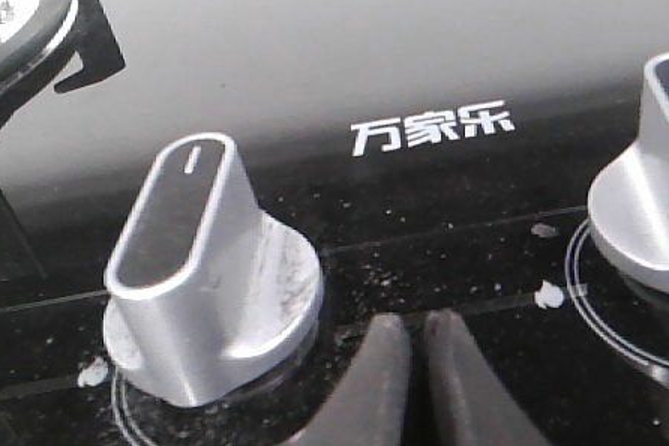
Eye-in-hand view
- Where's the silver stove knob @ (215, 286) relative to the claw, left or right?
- Left
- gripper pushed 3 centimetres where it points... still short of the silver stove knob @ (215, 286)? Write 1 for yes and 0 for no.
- 0
